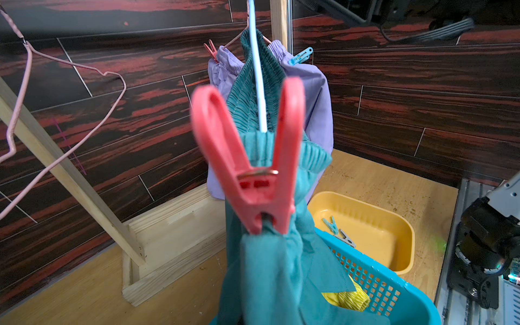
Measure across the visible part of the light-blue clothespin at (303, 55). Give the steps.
True size ≈ 6.0 cm
Opposite edges: (289, 64), (313, 50)
Size in pixels = √((313 - 289)² + (64 - 50)²) = 28 px
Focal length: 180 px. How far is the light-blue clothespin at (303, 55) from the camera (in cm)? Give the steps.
Distance = focal length · true size / size in pixels = 180 · 6.0 / 28 = 38.6 cm
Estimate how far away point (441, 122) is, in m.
0.574
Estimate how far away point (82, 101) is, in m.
0.425
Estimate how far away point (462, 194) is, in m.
0.548
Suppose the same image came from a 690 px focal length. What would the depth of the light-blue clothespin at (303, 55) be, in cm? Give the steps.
Distance = focal length · true size / size in pixels = 690 · 6.0 / 28 = 147.9 cm
